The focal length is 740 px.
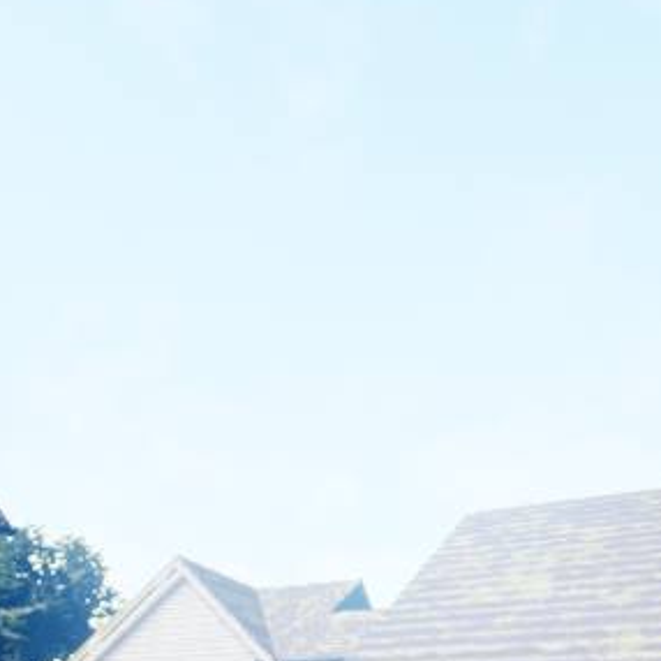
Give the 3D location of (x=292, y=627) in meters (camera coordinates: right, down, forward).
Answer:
(-1.44, 11.87, 27.90)

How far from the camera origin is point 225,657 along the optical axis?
1052 inches

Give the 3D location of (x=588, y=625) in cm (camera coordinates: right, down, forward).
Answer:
(312, 357, 818)

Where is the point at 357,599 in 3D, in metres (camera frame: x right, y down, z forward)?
(1.26, 12.18, 31.49)

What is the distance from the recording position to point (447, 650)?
855 centimetres

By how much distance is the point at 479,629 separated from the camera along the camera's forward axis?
349 inches

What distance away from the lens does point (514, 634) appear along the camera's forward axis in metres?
8.48

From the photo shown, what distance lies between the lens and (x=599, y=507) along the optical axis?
12.3 metres

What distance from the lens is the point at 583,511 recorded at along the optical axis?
1233 centimetres

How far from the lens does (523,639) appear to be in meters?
8.29

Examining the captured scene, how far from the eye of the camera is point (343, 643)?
2508cm

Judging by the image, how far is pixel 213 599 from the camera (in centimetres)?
2795
